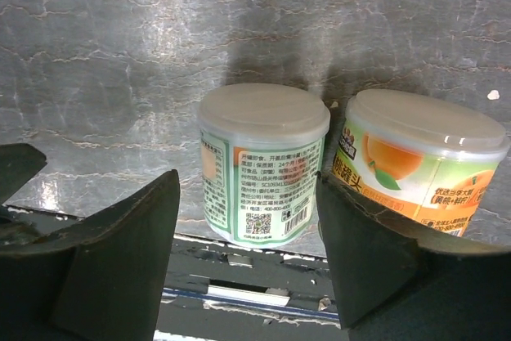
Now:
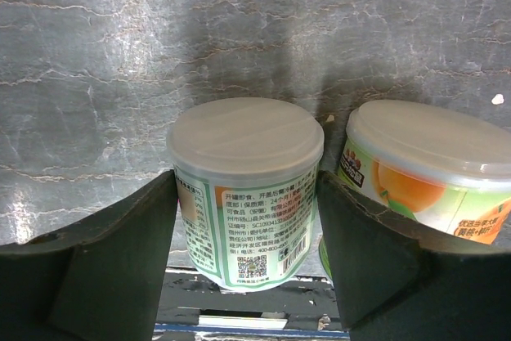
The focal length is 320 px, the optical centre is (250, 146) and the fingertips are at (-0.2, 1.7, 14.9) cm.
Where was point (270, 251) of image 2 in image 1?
[274, 211]
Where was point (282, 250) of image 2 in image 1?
[285, 212]
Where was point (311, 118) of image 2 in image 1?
[319, 102]
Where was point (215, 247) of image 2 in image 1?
[228, 203]
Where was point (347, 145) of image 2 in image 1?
[345, 125]
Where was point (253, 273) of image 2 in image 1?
[259, 230]
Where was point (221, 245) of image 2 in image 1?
[233, 201]
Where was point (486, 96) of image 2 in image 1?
[481, 91]
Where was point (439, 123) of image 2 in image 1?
[428, 107]
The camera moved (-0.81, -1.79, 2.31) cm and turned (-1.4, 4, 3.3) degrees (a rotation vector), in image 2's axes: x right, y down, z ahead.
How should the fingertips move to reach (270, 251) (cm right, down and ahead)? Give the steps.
Same point in image 1: (274, 211)
Lens distortion: small
With the camera's turn undone = (274, 211) rotated by (1.4, -4, -3.3) degrees = (255, 202)
Parallax in y = 202 - 251 = -49 px
Pixels from centre = 202 - 146 = 56 px
Depth = (focal length · move down - pixels from centre · move ahead) / parallax = (320 · (-1.79) - 56 · 2.31) / (-49) = (-572.8 - 129.36) / (-49) = -702.16 / (-49) = 14.3 cm
Right of the camera = (x - centre x) · depth / focal length = (270 - 250) · 14.3 / 320 = 0.9 cm
Down from the camera = (y - centre y) · depth / focal length = (251 - 146) · 14.3 / 320 = 4.7 cm
From the fingertips = (right, down, depth) - fingertips = (0.9, 4.7, 14.3) - (-0.2, 1.7, 14.9) = (1.1, 3.0, -0.6) cm
Would the fingertips close on that exact spot? maybe
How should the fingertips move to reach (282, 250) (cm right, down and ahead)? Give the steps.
Same point in image 1: (285, 212)
Lens distortion: small
With the camera's turn undone = (285, 212) rotated by (1.4, -4, -3.3) degrees = (266, 202)
Parallax in y = 202 - 250 = -48 px
Pixels from centre = 202 - 146 = 56 px
Depth = (focal length · move down - pixels from centre · move ahead) / parallax = (320 · (-1.79) - 56 · 2.31) / (-48) = (-572.8 - 129.36) / (-48) = -702.16 / (-48) = 14.6 cm
Right of the camera = (x - centre x) · depth / focal length = (282 - 250) · 14.6 / 320 = 1.5 cm
Down from the camera = (y - centre y) · depth / focal length = (250 - 146) · 14.6 / 320 = 4.7 cm
From the fingertips = (right, down, depth) - fingertips = (1.5, 4.7, 14.6) - (-0.2, 1.7, 14.9) = (1.7, 3.0, -0.3) cm
Would the fingertips close on that exact spot? maybe
